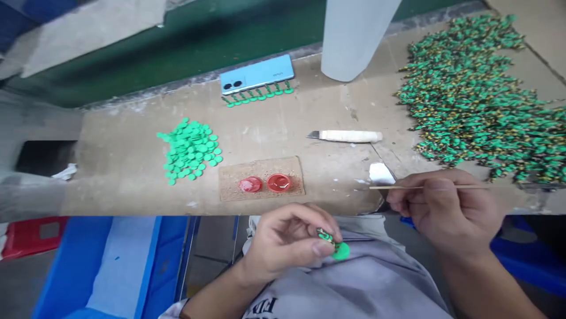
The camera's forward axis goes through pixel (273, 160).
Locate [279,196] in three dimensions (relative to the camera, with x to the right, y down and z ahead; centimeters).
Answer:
(1.0, 8.2, 24.0)

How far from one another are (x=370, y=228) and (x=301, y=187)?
0.749 feet

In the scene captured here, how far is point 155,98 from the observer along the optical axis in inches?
14.59

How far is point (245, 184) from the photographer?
0.22 meters

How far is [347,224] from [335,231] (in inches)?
10.16

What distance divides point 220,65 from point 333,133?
35.9 centimetres

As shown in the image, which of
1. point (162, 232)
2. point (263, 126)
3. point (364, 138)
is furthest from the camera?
point (162, 232)

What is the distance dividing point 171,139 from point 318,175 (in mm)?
333

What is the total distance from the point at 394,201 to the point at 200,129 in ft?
1.23

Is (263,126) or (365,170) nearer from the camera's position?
(365,170)

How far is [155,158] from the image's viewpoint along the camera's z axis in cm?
33.4

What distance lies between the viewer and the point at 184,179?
298 mm

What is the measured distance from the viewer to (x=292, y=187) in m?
0.23

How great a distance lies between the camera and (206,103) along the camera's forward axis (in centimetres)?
32.3

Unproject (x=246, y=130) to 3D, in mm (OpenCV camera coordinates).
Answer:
(-57, -81, 285)

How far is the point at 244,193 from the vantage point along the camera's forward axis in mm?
254

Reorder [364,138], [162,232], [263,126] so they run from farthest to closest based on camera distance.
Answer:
[162,232], [263,126], [364,138]

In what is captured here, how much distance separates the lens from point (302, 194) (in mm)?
231

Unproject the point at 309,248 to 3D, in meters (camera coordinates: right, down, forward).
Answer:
(0.029, 0.094, 0.112)

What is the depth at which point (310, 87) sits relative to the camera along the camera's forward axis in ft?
0.89

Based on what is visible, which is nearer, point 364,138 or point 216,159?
point 364,138

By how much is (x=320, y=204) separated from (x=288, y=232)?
8.4 cm
